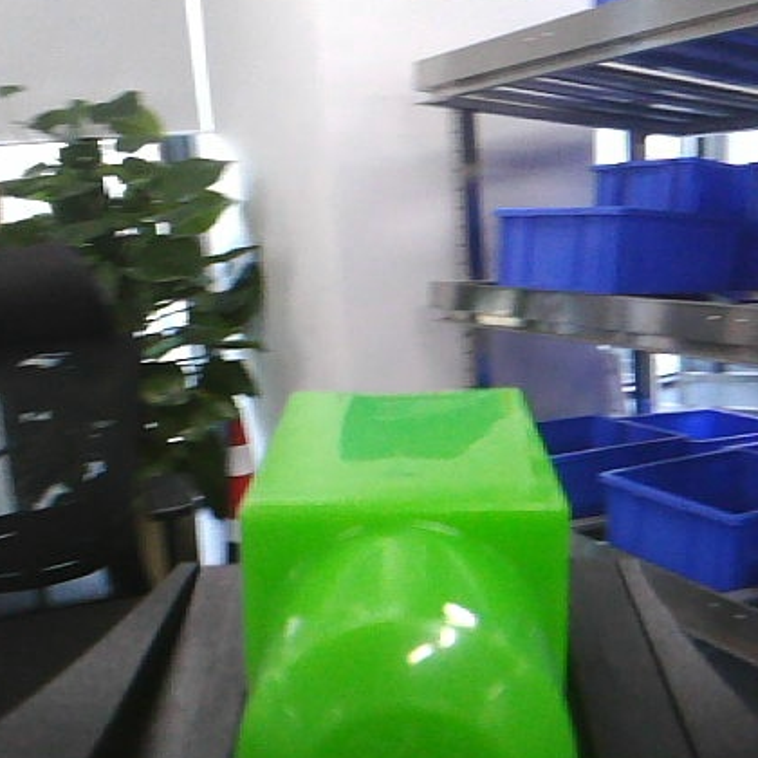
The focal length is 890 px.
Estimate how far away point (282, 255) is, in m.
2.431
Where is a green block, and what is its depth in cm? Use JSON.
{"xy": [414, 497], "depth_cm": 8.4}
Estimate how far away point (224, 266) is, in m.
2.641
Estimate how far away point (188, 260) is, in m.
2.323
